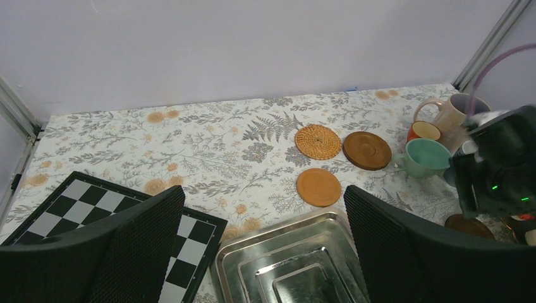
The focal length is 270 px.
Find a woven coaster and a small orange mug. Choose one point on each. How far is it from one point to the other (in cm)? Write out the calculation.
Woven coaster: at (317, 141), depth ≈ 62.9 cm
Small orange mug: at (423, 129), depth ≈ 60.7 cm
Offset in the image plane ≈ 23.6 cm
Depth offset = 62.9 - 60.7 = 2.2 cm
Straight-line distance = √(offset in the image plane² + depth offset²) = √(23.6² + 2.2²) = 23.7 cm
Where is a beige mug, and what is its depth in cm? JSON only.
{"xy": [449, 119], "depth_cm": 57.9}
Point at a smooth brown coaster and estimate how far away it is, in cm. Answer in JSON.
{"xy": [317, 183], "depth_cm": 55.3}
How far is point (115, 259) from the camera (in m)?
0.078
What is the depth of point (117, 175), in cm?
53.5
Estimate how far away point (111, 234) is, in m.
0.079
